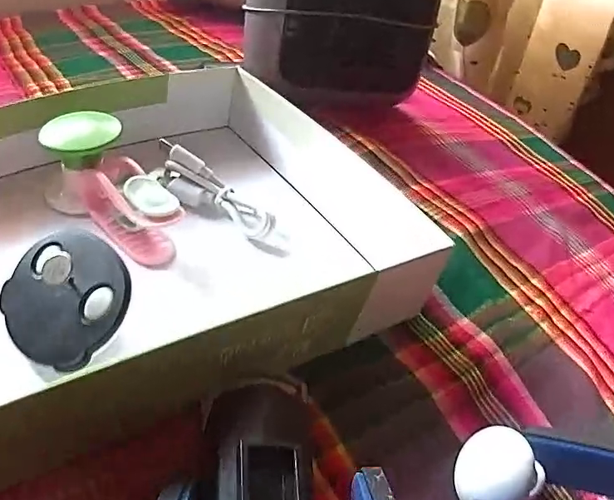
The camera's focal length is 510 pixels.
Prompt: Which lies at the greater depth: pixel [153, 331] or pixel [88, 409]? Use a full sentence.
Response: Of pixel [153, 331] and pixel [88, 409], the one farther from the camera is pixel [153, 331].

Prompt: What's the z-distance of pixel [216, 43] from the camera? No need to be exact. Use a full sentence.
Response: Pixel [216, 43] is at a depth of 39 cm.

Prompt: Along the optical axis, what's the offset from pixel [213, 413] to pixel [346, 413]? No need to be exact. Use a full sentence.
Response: In this image, pixel [346, 413] is behind pixel [213, 413] by roughly 3 cm.

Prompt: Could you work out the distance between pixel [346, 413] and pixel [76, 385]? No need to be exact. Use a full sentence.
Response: The Euclidean distance from pixel [346, 413] to pixel [76, 385] measures 8 cm.

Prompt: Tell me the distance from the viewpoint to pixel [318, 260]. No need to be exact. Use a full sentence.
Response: The z-distance from the camera to pixel [318, 260] is 20 cm.

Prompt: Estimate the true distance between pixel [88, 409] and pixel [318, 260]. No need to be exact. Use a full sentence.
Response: As the crow flies, pixel [88, 409] to pixel [318, 260] is 11 cm.

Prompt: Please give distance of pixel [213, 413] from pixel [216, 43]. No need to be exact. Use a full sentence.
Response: The direct distance between pixel [213, 413] and pixel [216, 43] works out to 35 cm.

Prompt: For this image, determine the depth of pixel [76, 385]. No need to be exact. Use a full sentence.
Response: The distance from the camera to pixel [76, 385] is 10 cm.

